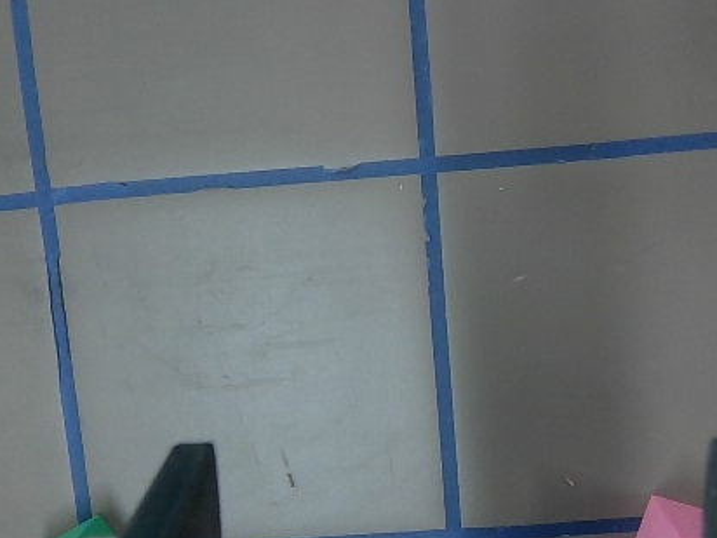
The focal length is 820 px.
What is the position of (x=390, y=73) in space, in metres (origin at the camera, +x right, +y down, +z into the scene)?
(0.019, -0.116, 0.482)

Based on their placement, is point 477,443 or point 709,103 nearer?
point 709,103

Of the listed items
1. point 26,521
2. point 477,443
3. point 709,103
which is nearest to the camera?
point 709,103

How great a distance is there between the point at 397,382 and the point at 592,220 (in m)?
0.155

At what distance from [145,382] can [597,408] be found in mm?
283

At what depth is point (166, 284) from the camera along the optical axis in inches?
20.15

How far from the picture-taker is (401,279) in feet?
1.635

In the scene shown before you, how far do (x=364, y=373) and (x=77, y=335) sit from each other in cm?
18.2

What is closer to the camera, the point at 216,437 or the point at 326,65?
the point at 326,65

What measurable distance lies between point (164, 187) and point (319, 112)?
105mm

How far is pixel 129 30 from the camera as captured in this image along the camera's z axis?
49.2cm

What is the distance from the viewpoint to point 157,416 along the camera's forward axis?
52.4 cm

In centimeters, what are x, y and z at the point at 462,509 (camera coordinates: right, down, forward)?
(6.6, 15.2, 51.4)

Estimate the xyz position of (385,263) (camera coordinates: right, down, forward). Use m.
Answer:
(0.017, -0.003, 0.498)

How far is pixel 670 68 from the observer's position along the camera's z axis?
1.534 ft

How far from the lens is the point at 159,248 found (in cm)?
50.9

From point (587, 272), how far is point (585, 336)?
4.0cm

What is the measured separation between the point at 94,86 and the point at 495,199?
0.251 meters

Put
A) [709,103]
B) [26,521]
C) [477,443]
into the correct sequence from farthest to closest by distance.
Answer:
[26,521], [477,443], [709,103]

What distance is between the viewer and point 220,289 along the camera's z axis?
509 mm

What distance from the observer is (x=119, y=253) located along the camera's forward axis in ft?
1.678

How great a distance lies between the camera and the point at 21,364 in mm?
527

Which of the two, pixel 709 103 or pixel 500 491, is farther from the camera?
pixel 500 491
